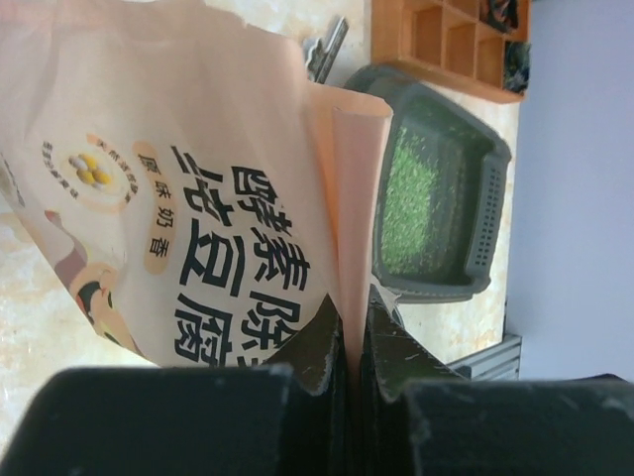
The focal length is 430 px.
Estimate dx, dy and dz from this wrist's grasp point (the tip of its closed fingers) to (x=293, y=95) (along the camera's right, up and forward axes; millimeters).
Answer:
(-20, 61, -23)

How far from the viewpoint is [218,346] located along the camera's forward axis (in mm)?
180

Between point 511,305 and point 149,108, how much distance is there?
0.912 m

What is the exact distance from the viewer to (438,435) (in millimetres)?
31

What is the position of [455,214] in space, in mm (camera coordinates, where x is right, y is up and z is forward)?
(228, 38, 686)

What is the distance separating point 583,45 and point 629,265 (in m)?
0.430

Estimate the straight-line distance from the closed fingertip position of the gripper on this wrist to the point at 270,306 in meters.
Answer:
0.036

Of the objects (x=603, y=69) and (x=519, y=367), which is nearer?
(x=603, y=69)

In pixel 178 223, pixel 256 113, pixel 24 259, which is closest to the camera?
pixel 256 113

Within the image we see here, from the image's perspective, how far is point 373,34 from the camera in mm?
537

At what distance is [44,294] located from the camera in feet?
1.150

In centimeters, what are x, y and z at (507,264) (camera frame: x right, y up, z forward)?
(39.1, -5.4, 84.3)

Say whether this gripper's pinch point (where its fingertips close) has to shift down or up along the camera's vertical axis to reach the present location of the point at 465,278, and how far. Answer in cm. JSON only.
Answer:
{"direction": "down", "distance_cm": 3.9}

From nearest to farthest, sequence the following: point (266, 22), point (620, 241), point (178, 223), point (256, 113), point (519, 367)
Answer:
1. point (256, 113)
2. point (178, 223)
3. point (266, 22)
4. point (620, 241)
5. point (519, 367)

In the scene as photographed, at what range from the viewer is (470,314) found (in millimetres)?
762

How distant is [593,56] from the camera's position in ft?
2.504

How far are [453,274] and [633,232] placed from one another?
15.19 inches

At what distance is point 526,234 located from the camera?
880 mm

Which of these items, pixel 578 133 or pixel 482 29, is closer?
pixel 482 29

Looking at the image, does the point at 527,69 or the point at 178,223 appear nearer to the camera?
the point at 178,223

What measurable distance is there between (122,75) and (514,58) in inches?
26.06

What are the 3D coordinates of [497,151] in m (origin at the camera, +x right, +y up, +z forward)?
(0.263, 0.126, 0.599)

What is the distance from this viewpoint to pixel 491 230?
0.633 metres

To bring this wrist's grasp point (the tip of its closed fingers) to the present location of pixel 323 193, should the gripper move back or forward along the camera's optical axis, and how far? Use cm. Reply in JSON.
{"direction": "back", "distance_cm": 3.0}

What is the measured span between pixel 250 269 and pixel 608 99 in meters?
0.857

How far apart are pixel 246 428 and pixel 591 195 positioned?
0.922m

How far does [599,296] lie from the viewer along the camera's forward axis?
2.534ft
